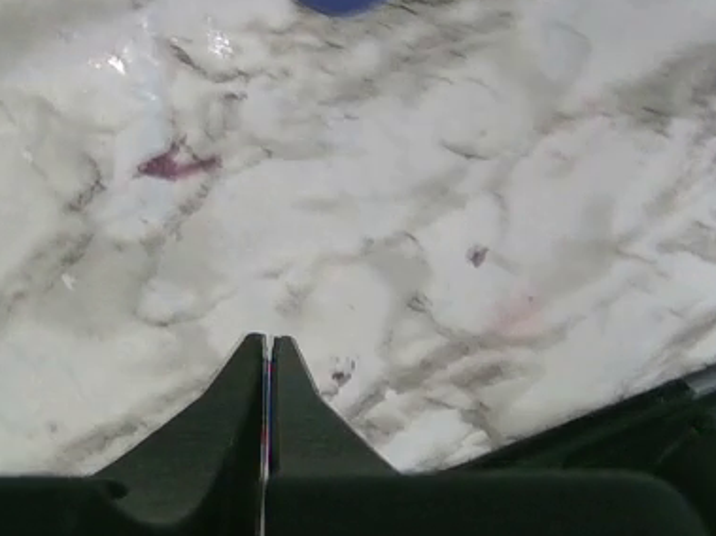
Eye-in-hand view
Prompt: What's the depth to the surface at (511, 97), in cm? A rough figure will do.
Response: ~29 centimetres

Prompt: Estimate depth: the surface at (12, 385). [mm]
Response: ~242 millimetres

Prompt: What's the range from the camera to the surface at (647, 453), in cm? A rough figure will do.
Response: ~50 centimetres

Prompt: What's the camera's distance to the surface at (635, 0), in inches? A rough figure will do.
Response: ~11 inches

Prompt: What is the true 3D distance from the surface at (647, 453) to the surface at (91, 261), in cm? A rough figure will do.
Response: ~40 centimetres

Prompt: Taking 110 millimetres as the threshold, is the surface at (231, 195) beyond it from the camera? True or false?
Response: True

